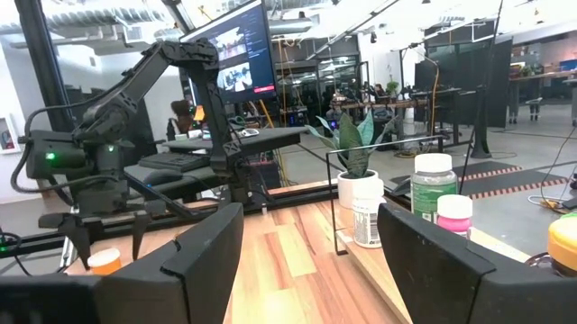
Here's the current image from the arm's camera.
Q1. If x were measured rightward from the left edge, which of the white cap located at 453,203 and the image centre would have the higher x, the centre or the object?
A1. the object

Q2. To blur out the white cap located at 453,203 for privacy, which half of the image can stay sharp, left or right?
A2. left

